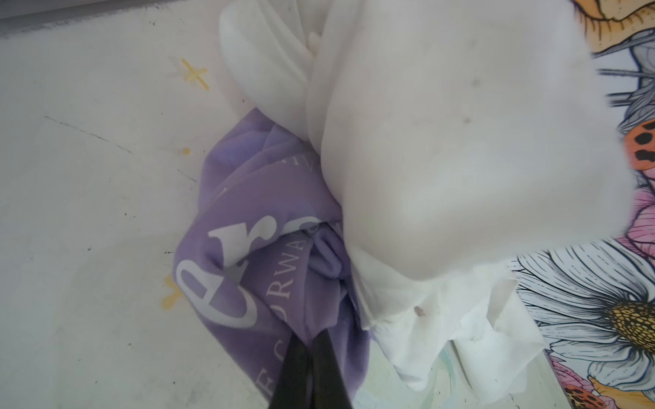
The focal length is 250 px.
the spot at 353,371 depth from viewpoint (meters): 0.11
measured distance the spot at 105,164 to the spot at 597,58 (meters): 0.43
camera-to-spot at 105,164 distance (meters): 0.13
the spot at 25,327 camera range (meters): 0.11
the spot at 42,116 depth (from camera) (meters): 0.12
the spot at 530,308 camera distance (meters): 0.48
the spot at 188,178 depth from viewpoint (meters): 0.16
the spot at 597,58 depth value (meters): 0.27
